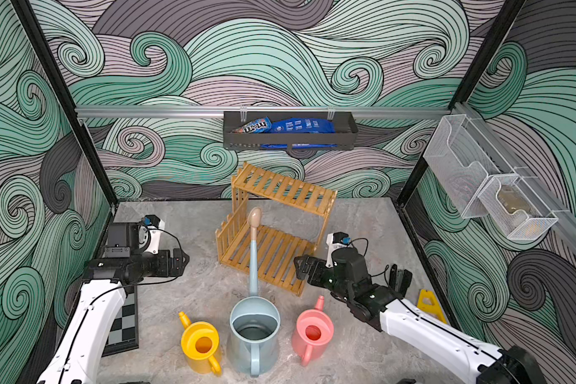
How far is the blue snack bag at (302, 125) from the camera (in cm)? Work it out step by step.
Edges: (271, 125), (334, 125)
Physical size ≈ 19.7 cm
Size in pixels = 334 - 271 = 63 px
Focal length ≈ 300 px
Depth = focal length * physical size / size in pixels = 300 * 19.7 / 63 = 93.8 cm
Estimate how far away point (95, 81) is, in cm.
91.2
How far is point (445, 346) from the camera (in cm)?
47.8
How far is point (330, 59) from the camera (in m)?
0.867
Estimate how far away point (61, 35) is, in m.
0.819
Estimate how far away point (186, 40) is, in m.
0.833
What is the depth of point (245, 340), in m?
0.672
